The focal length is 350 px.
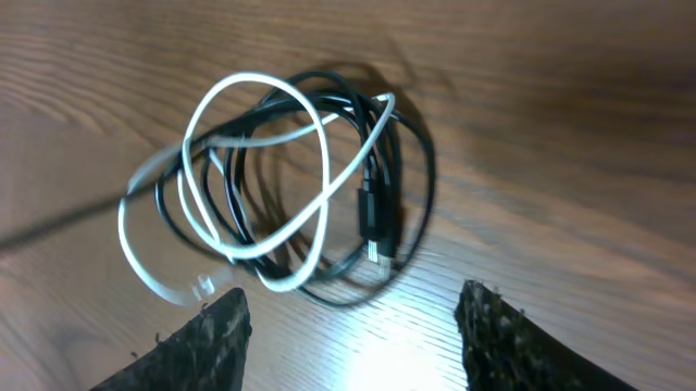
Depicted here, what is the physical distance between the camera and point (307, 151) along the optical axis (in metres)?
0.23

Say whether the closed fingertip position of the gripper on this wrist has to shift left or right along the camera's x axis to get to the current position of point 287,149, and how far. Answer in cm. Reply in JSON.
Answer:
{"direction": "left", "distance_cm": 3.8}

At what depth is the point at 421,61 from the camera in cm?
19.9

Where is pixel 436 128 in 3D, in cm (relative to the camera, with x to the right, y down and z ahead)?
(5.1, -3.6, 19.5)

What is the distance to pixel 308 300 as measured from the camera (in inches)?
8.98

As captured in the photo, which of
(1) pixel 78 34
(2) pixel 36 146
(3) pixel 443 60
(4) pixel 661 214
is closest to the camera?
(4) pixel 661 214

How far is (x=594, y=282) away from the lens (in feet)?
0.53

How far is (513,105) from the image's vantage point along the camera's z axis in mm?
178

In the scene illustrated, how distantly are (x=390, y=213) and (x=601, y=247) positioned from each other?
100 mm

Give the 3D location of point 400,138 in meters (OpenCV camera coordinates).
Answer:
(0.032, -0.032, 0.203)

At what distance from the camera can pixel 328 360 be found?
22.1cm

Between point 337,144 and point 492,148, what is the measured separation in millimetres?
90

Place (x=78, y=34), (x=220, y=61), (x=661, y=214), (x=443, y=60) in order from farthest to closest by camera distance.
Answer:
(x=78, y=34) > (x=220, y=61) > (x=443, y=60) > (x=661, y=214)

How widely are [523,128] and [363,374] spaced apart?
165 mm

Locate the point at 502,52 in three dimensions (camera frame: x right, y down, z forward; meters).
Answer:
(0.082, -0.073, 0.181)

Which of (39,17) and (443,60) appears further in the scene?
(39,17)

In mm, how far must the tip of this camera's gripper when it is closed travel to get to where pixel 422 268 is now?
111

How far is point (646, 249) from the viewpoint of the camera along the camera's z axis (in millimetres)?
154

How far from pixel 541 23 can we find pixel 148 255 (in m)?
0.32

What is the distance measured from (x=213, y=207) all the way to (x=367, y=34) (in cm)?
16.2

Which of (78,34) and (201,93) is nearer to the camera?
(201,93)

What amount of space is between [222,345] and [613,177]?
17.6 centimetres

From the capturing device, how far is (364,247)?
21.0 cm

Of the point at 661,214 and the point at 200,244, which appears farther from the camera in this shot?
the point at 200,244

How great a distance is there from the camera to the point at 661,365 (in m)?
0.15

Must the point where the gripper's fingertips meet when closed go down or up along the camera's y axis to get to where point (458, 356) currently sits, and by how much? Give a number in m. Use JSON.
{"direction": "down", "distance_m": 0.052}

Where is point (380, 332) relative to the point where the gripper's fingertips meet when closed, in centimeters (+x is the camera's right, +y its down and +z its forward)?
(2.1, 4.7, 11.2)
